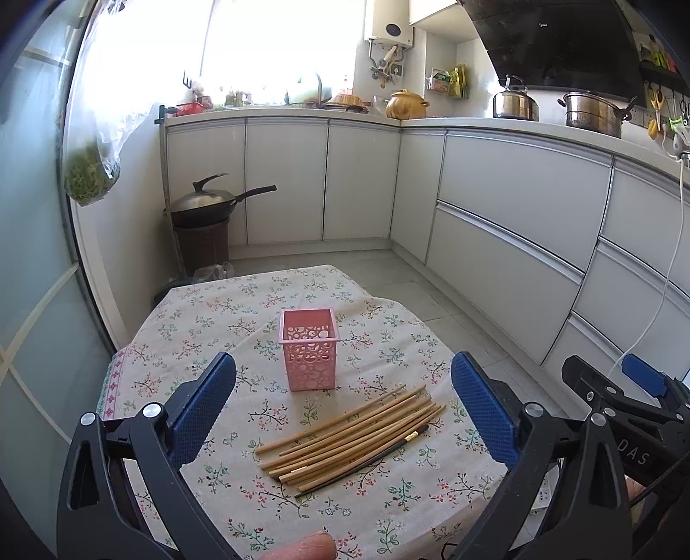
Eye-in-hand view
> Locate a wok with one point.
(207, 203)
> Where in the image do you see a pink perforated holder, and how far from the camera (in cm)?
(307, 354), 34.1 centimeters
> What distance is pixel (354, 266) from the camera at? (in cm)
141.2
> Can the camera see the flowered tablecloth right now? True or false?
True
